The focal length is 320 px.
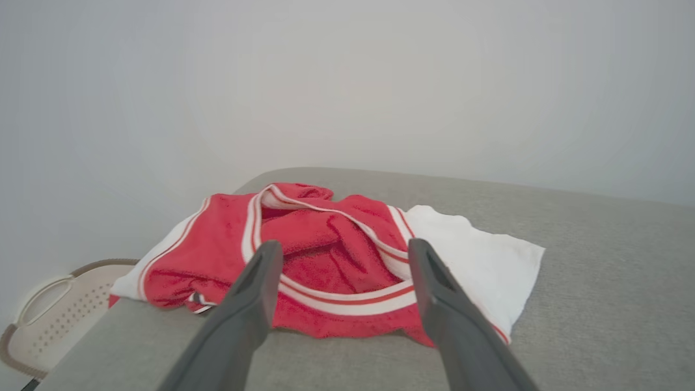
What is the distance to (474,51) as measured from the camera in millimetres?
489

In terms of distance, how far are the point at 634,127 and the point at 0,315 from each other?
3.585 feet

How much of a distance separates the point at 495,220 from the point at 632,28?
37.0 cm

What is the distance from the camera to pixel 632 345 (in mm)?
216

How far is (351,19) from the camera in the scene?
1.639 feet

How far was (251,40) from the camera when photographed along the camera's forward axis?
0.55m

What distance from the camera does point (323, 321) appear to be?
23.1 centimetres

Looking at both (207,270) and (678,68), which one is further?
(678,68)

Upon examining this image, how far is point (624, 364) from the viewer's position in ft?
0.67

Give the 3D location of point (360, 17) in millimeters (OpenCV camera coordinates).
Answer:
(21, -278, 495)

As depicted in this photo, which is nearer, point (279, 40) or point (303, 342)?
point (303, 342)

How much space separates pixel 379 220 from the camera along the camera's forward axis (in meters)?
0.28

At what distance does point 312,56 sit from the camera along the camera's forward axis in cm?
54.6

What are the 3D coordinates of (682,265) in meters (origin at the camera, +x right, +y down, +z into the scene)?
(0.309, 0.065, 0.278)

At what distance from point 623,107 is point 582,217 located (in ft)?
0.88

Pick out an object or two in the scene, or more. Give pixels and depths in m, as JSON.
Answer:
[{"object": "garment", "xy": [337, 257], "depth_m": 0.244}, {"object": "basket", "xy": [58, 309], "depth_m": 0.591}]

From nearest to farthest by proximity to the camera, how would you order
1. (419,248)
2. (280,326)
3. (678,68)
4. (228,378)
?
(228,378) < (419,248) < (280,326) < (678,68)

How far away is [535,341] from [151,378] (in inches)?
10.86
